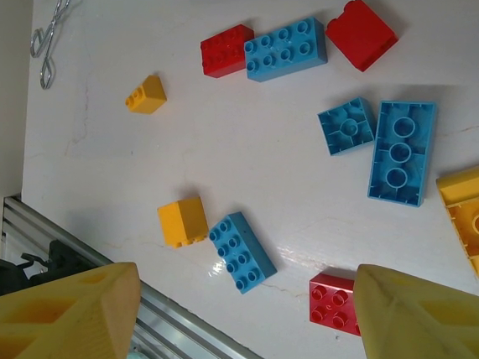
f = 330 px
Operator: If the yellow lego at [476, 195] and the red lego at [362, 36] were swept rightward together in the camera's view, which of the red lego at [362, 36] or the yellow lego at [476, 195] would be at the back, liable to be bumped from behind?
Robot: the red lego
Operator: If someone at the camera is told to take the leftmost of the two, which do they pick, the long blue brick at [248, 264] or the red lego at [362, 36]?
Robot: the long blue brick
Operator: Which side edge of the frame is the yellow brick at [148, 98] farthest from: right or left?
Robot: right
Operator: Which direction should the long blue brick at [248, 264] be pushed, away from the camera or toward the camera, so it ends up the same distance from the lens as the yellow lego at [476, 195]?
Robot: toward the camera
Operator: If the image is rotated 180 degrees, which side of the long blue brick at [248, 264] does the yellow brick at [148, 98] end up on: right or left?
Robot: right
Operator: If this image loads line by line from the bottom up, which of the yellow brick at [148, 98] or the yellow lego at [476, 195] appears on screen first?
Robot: the yellow lego
